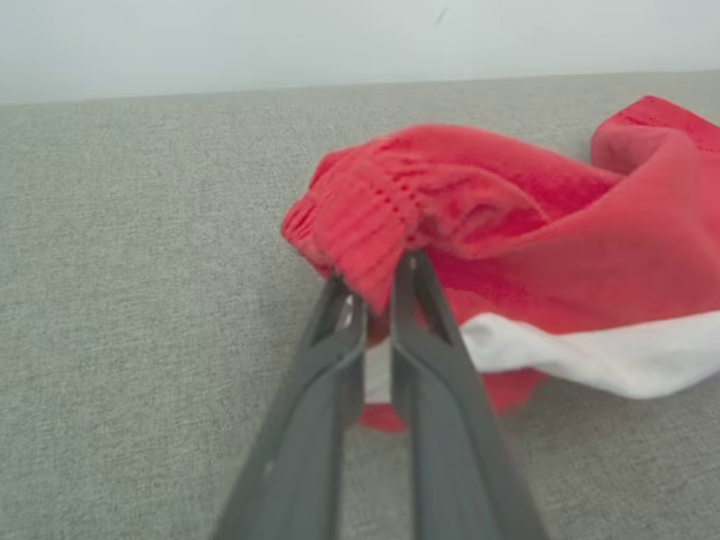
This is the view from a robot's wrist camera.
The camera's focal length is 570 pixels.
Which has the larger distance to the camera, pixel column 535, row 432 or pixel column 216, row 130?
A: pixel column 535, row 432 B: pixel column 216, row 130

B: pixel column 216, row 130

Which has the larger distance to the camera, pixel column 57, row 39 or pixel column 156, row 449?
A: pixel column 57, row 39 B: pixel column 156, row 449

A: pixel column 57, row 39

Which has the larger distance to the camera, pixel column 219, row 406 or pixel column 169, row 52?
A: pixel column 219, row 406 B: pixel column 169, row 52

B: pixel column 169, row 52

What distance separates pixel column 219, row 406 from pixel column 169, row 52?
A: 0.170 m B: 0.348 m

B: 0.348 m

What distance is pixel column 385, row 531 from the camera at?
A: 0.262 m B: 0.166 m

B: 0.166 m

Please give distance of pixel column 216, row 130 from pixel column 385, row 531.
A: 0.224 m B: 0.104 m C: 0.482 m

A: 0.224 m

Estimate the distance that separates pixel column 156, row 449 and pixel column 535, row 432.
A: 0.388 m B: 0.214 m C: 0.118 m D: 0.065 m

C: 0.118 m

